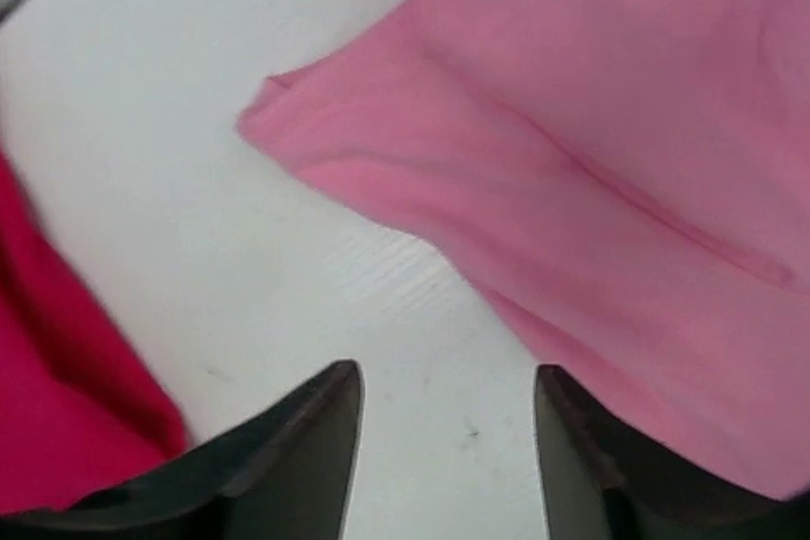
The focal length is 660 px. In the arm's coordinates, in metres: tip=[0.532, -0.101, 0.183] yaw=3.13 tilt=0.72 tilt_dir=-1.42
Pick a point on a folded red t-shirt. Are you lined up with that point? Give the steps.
Folded red t-shirt: at (14, 324)
Where the gripper would land if it went straight down: (507, 279)
Offset right in the image: about -0.221 m
Offset up in the image: about -0.022 m
Image right, in the arm's axes = (cos(yaw), sin(yaw)) = (cos(3.13), sin(3.13)) = (-1.000, 0.012)
Image up, in the arm's axes = (-sin(yaw), cos(yaw)) = (-0.012, -1.000)
Move = offset right * image right + offset up * image up = -0.221 * (-1.000, 0.012) + (-0.022) * (-0.012, -1.000) = (0.221, 0.019) m
Target = tip + move = (0.532, -0.101) + (0.221, 0.019) = (0.753, -0.082) m
Length of the move = sqrt(0.221^2 + 0.019^2) = 0.222 m
Lined up (within 0.02 m)? 0.222 >= 0.02, so no
